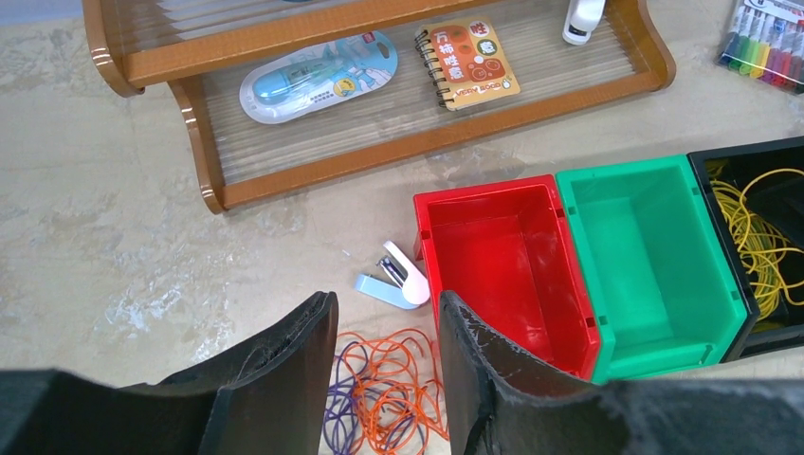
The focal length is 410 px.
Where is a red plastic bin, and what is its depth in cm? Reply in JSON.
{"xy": [495, 239], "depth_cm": 40.2}
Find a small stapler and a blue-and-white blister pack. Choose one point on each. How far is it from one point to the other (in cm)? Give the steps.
Small stapler: at (406, 294), depth ≈ 36.0 cm
Blue-and-white blister pack: at (341, 68), depth ≈ 42.3 cm
Offset across the image ≈ 23.5 cm
Depth offset = 42.3 - 36.0 = 6.3 cm
Straight-line distance = sqrt(offset across the image^2 + depth offset^2) = sqrt(23.5^2 + 6.3^2) = 24.3 cm
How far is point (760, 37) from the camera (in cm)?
47.1
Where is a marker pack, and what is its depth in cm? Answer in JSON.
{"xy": [760, 54], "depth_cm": 46.3}
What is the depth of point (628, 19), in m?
0.451
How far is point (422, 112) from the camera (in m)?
0.430
